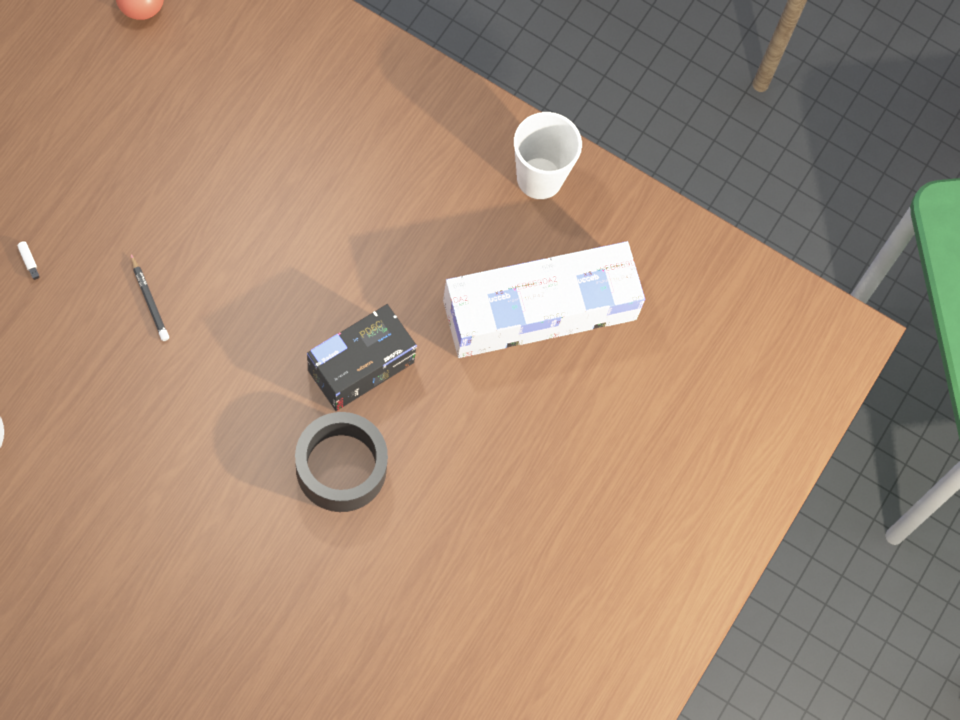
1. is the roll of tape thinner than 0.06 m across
No
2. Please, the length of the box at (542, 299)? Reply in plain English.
Roughly 0.2 m.
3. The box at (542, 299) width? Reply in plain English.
Roughly 0.1 m.
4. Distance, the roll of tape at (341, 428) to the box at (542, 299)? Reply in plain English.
I get 0.3 m.
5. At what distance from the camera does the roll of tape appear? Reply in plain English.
I'd estimate 2.2 m.
